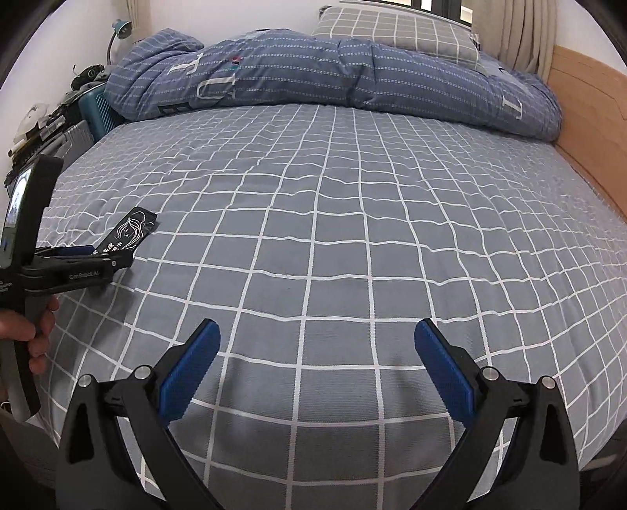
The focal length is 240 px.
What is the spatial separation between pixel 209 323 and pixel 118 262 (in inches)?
6.38

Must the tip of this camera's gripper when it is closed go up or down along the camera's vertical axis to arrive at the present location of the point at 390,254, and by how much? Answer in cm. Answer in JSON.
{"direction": "up", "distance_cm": 3.8}

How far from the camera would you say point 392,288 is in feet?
0.602

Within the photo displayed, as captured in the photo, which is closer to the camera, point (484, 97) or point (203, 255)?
point (203, 255)

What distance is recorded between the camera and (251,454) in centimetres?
9.7

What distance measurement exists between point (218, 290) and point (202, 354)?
9.6 centimetres

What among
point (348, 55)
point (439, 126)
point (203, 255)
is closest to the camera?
point (203, 255)

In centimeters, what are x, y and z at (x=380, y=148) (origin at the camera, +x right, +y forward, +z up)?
(10.8, 38.9, 19.0)

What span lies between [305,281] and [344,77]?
600mm

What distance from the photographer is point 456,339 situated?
0.153m

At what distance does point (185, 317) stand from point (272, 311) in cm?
7.1

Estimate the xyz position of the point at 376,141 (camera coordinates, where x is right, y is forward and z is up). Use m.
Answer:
(0.110, 0.418, 0.220)

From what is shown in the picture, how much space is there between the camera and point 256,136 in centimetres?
42.4

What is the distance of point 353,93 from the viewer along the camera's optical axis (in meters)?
0.560

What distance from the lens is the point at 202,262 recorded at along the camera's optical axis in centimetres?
20.0

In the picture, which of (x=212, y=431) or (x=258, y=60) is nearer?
(x=212, y=431)

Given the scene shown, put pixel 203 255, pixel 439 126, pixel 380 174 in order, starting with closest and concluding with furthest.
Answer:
pixel 203 255, pixel 380 174, pixel 439 126

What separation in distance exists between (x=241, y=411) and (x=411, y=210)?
0.802ft

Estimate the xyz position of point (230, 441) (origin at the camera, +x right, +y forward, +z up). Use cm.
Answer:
(-5.1, 10.1, -10.7)

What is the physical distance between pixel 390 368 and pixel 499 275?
15.5 cm

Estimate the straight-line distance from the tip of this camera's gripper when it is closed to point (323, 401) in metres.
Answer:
0.049

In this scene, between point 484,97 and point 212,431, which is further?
point 484,97

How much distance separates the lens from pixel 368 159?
1.138ft

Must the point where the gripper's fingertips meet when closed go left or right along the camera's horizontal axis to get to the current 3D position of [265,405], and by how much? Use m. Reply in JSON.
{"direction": "left", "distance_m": 0.033}

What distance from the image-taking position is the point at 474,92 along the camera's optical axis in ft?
1.609

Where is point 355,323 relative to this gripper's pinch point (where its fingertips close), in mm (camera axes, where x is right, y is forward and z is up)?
(24, 34, -11)

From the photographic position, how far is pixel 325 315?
16.8 centimetres
